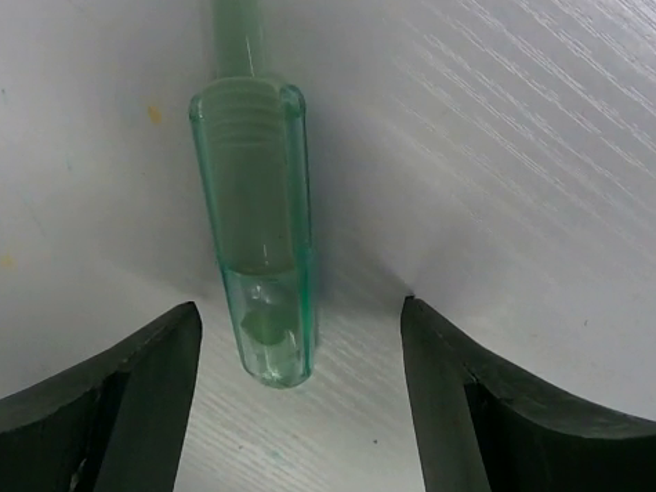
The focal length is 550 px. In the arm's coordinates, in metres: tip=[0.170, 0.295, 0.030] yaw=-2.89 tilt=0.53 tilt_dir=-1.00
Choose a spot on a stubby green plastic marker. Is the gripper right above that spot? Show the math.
Stubby green plastic marker: at (247, 118)
Spot straight below the gripper: (299, 313)
Offset right in the picture ~ -0.009 m
Offset up in the picture ~ 0.054 m
Picture right, in the arm's axes = (cos(yaw), sin(yaw)) = (cos(-2.89), sin(-2.89)) = (-0.969, -0.249)
Picture up, in the arm's axes = (-sin(yaw), cos(yaw)) = (0.249, -0.969)
Move = offset right * picture right + offset up * picture up = -0.009 * (-0.969, -0.249) + 0.054 * (0.249, -0.969) = (0.022, -0.050) m
Goal = tip + move = (0.170, 0.295) + (0.022, -0.050) = (0.192, 0.245) m
Length of the move = sqrt(0.022**2 + (-0.050)**2) = 0.055 m
Lined up (within 0.02 m)? 0.055 >= 0.02, so no
